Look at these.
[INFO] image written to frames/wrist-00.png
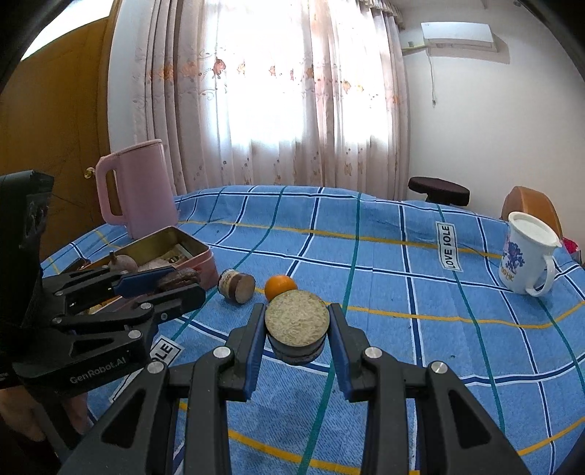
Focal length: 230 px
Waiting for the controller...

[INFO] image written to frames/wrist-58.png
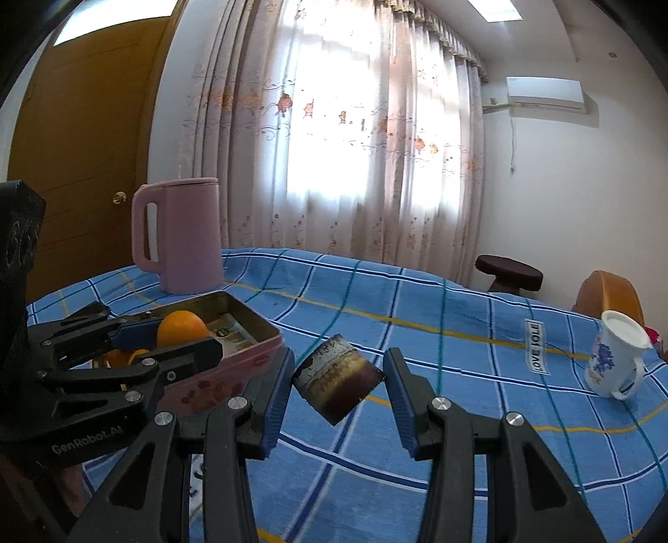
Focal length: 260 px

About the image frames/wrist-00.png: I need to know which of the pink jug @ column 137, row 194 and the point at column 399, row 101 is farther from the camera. point at column 399, row 101
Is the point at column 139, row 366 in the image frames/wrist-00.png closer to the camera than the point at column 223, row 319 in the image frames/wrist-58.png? Yep.
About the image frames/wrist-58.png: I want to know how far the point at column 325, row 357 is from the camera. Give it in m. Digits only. 0.104
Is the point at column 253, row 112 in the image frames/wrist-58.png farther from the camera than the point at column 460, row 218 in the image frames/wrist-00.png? Yep.
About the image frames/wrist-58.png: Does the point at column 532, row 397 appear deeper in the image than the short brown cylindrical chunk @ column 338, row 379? Yep.
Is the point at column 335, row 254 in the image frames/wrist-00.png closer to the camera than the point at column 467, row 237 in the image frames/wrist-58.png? Yep.
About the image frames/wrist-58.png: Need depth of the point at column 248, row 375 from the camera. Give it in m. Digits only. 0.218
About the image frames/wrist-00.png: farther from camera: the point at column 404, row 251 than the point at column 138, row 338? Yep.
